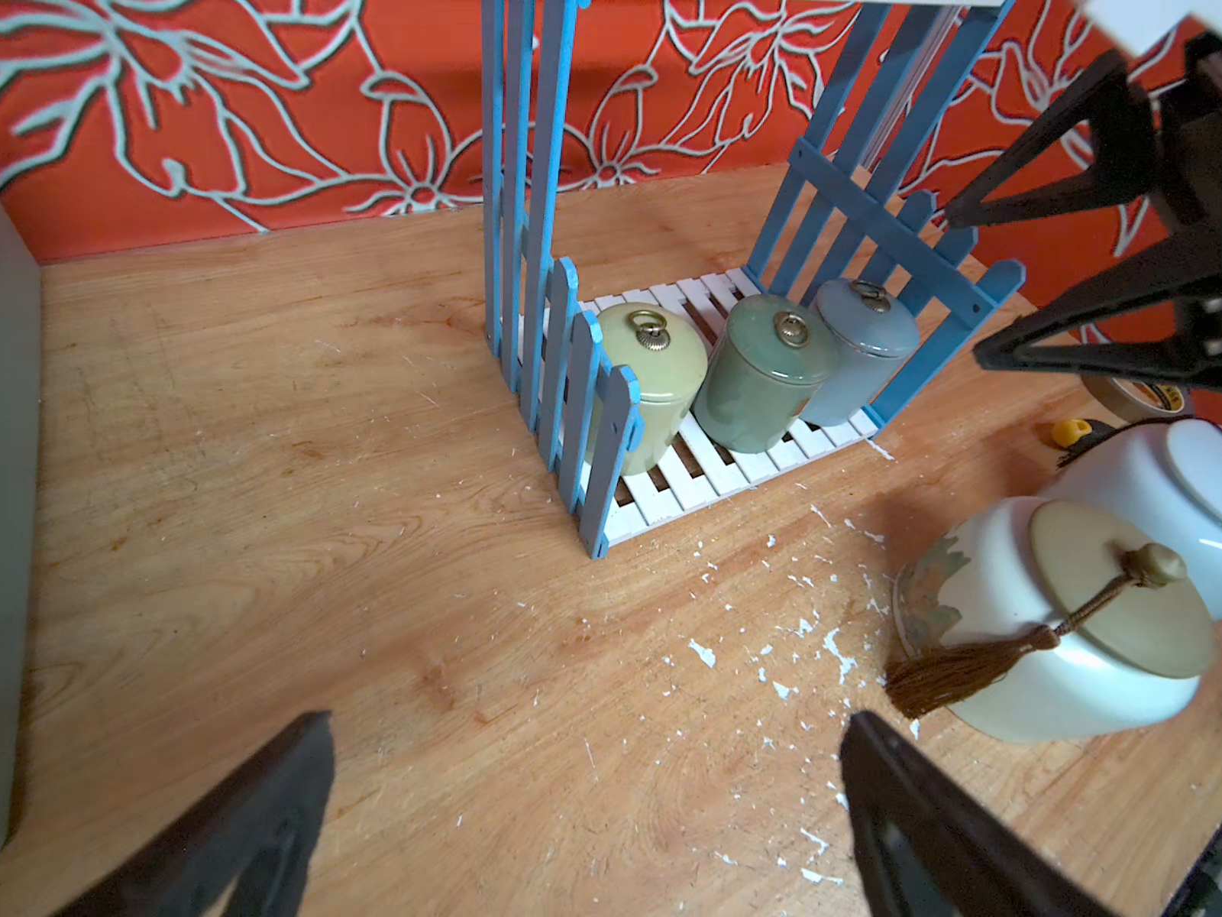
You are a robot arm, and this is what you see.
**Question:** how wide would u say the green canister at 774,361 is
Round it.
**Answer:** 7 centimeters

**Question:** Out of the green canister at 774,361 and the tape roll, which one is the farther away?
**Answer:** the tape roll

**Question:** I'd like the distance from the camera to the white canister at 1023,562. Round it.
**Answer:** 29 centimeters

